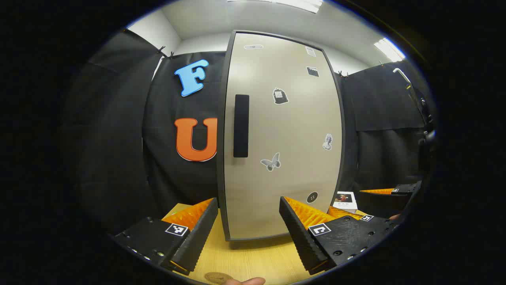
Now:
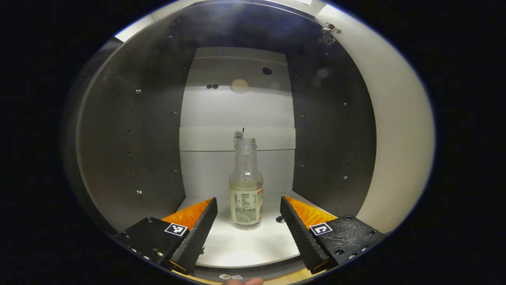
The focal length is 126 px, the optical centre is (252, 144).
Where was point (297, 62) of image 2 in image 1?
hidden
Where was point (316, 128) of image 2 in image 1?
hidden
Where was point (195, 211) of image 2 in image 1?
on the gripper
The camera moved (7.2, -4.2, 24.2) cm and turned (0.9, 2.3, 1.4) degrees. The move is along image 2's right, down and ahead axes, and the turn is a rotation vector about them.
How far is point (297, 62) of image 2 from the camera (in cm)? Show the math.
In image 1: hidden, so can't triangulate
Estimated depth ≈ 31.9 cm
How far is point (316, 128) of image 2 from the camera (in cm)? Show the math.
In image 1: hidden, so can't triangulate
Estimated depth ≈ 29.0 cm
